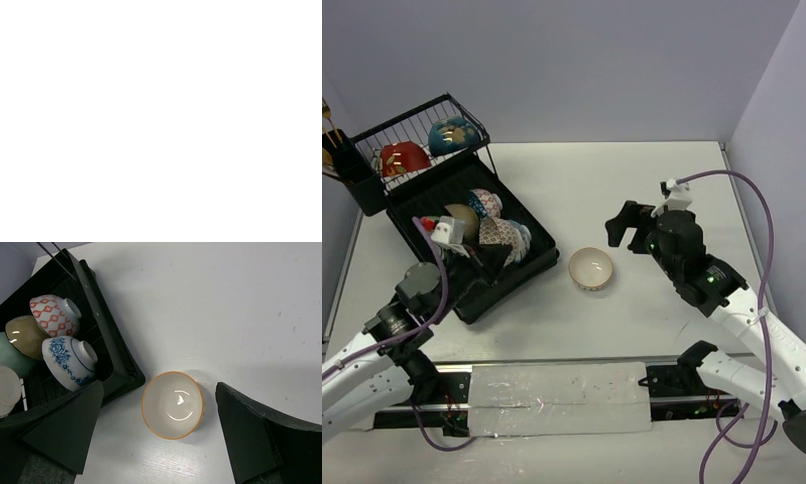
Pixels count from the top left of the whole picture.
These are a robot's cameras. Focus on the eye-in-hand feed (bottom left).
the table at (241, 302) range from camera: 39 centimetres.
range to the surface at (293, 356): 33 centimetres.
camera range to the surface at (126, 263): 55 centimetres.
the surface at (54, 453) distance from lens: 9 centimetres.
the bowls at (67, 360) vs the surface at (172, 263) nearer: The bowls at (67, 360).
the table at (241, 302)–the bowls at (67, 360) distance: 34 centimetres.
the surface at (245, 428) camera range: 9 centimetres.
